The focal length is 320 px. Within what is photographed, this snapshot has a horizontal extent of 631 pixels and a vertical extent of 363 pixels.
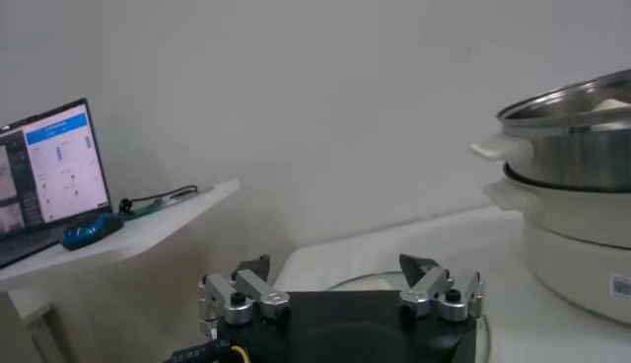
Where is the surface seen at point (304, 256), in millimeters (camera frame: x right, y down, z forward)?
(-32, 162, 726)

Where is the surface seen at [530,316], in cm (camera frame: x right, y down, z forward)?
(24.5, 15.1, 37.0)

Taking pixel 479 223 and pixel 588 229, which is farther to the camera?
pixel 479 223

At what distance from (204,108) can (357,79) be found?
0.365 meters

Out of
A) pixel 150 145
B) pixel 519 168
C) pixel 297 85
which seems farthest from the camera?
pixel 150 145

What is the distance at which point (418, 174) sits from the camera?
0.716 m

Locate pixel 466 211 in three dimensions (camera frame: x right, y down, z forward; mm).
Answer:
(324, 59, 706)

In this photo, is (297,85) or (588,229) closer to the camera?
(588,229)

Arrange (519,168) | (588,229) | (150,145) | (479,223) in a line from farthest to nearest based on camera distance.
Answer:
1. (150,145)
2. (479,223)
3. (519,168)
4. (588,229)

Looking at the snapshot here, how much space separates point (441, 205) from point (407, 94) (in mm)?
256

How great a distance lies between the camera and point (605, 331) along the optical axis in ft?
1.055

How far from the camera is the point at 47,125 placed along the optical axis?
70.0cm

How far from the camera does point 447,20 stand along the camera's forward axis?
63.2 cm

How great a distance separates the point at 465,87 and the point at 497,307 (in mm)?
440

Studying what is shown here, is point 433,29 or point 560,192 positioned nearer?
point 560,192

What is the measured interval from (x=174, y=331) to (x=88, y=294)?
0.975ft

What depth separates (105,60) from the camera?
78.3 cm

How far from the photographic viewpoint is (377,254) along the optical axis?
0.633 m

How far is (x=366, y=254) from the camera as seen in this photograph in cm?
65.2

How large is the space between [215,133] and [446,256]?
0.574m

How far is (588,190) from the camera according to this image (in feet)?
0.966

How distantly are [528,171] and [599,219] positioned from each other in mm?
81

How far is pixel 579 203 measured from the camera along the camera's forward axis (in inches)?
12.11
